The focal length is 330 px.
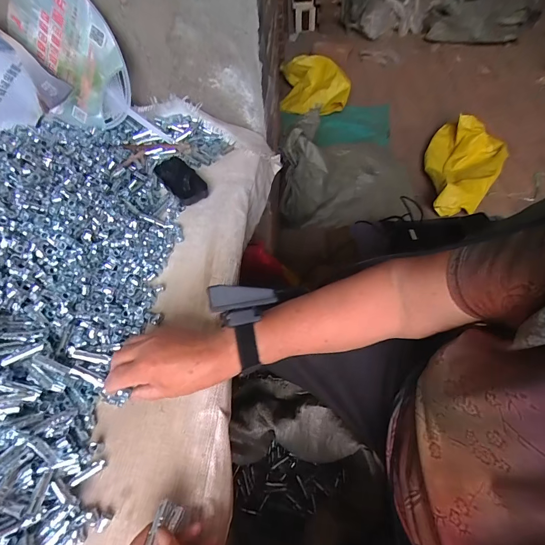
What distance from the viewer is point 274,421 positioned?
0.560 metres

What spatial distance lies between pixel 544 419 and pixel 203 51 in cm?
63.0

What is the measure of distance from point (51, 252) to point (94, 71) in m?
0.317

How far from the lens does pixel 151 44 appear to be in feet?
1.767

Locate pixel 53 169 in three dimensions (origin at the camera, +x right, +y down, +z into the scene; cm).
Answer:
(-31.7, -14.9, 48.5)

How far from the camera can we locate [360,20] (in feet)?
6.849

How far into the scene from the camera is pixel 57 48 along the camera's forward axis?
52.2 centimetres

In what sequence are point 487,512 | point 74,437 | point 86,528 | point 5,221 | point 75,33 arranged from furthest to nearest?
1. point 75,33
2. point 5,221
3. point 74,437
4. point 86,528
5. point 487,512

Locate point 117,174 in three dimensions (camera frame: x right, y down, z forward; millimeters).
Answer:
(-250, -159, 540)

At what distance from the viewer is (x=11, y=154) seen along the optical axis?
1.518 feet

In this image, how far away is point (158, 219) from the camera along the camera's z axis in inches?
20.69

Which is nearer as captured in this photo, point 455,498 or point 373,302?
point 455,498

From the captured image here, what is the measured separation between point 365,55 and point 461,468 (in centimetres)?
222.2

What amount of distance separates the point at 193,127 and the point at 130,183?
6.22 inches

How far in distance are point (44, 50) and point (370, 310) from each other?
63.8cm

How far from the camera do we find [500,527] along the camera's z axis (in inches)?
9.76

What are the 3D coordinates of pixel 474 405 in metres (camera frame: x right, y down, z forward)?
(0.160, 0.106, 0.266)

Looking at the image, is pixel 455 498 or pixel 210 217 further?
pixel 210 217

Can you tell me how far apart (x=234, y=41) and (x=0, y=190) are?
40.2cm

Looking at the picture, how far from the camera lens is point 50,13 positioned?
0.488 meters

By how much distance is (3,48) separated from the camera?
514 millimetres

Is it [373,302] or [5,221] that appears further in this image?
[5,221]

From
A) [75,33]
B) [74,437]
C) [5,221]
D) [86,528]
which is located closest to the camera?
[86,528]
